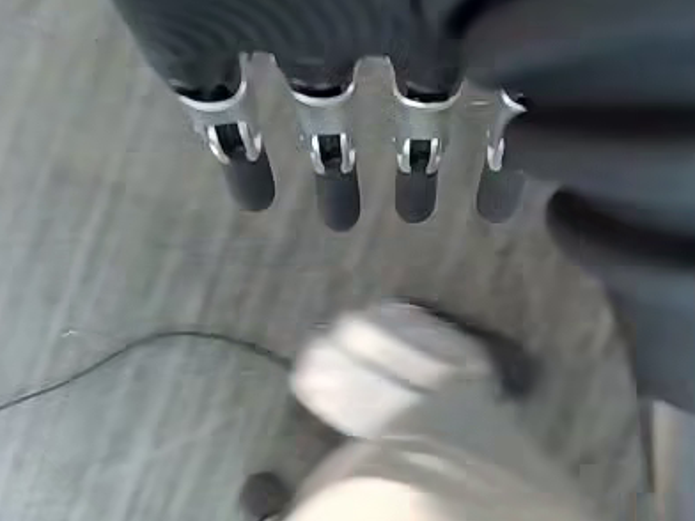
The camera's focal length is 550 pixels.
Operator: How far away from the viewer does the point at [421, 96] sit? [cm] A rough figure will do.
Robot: It's roughly 13 cm from the lens.
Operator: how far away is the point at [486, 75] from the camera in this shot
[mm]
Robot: Close to 67 mm.
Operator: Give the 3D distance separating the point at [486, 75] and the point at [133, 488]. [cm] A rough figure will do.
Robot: It comes to 73 cm.
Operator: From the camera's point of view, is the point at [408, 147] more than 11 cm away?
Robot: yes
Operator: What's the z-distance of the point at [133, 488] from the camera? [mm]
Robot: 679 mm or so.
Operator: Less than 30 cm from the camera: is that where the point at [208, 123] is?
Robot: yes
